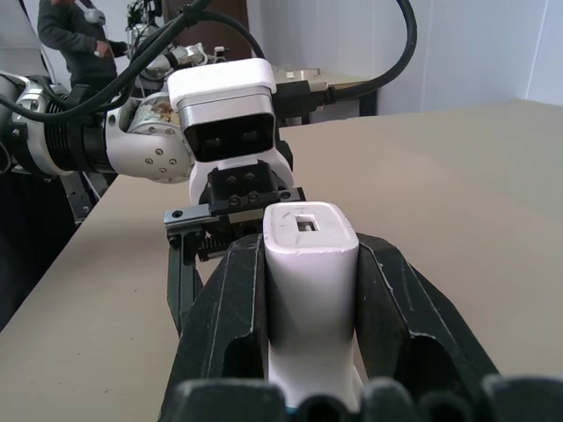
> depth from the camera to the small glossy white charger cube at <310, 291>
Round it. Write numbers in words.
eight centimetres
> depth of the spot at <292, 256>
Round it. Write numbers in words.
eight centimetres
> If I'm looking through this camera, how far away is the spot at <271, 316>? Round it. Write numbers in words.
eight centimetres
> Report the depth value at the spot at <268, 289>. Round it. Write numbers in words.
eight centimetres
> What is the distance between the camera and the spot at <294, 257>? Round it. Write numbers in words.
eight centimetres
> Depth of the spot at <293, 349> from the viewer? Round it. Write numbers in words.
nine centimetres
